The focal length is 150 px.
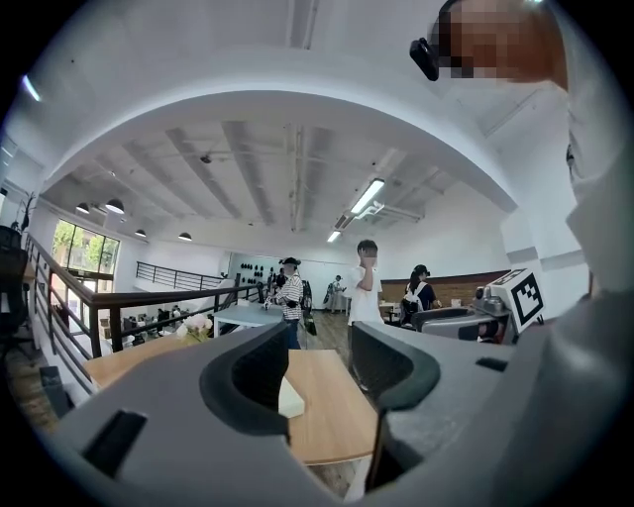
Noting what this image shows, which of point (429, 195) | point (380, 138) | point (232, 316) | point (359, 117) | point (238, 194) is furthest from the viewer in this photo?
point (238, 194)

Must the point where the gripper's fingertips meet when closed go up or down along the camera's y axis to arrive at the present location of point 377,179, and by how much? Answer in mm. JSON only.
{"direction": "up", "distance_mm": 1228}

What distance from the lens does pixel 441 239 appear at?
2580mm

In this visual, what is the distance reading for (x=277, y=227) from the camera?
19.548 ft

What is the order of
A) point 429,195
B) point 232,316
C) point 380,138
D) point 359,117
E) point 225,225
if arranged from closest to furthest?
point 359,117
point 380,138
point 232,316
point 429,195
point 225,225

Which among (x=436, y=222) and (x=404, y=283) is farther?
(x=404, y=283)

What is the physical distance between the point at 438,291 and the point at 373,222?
2.758 meters

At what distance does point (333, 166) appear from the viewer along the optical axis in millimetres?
2846

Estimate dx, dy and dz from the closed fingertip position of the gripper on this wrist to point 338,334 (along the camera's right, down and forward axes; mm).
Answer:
(470, 2056, 3296)

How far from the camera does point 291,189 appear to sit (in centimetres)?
372.9

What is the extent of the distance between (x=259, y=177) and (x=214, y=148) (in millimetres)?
1308

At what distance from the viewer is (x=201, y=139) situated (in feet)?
7.182

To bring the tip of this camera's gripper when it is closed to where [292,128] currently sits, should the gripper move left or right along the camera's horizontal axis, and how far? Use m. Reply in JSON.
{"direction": "left", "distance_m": 0.418}

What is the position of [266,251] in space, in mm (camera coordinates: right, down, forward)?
(-2105, 53, 5838)

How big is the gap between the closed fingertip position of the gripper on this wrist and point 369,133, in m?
1.108

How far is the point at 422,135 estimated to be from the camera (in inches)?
28.18

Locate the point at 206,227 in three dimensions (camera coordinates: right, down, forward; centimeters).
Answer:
(-491.8, -98.3, 559.1)

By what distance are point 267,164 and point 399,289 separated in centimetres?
460.5

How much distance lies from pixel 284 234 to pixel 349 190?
332.7cm

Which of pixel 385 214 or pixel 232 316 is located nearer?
pixel 232 316

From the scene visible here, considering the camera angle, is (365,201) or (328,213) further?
(328,213)

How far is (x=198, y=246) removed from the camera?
218.00 inches

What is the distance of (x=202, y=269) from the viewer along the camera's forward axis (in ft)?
18.011

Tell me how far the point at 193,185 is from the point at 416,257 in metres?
6.812

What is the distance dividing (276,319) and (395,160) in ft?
9.899

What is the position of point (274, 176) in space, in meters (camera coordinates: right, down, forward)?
(-1.107, -1.834, 3.444)

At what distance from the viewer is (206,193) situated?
4.229 m
